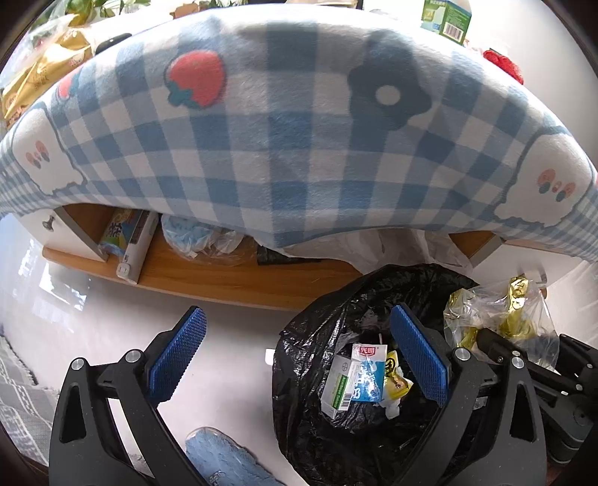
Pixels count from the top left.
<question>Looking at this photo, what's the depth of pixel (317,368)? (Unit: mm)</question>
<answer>Roughly 159mm.</answer>
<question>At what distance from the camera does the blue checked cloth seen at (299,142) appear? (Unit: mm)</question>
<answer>Roughly 76mm.</answer>
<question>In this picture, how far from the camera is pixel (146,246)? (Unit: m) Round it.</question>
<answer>Roughly 0.32m.</answer>
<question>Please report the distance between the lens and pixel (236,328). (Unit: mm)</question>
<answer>Roughly 426mm.</answer>
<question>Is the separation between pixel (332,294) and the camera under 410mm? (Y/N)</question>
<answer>Y.</answer>
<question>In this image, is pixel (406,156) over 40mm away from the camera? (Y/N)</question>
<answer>Y.</answer>
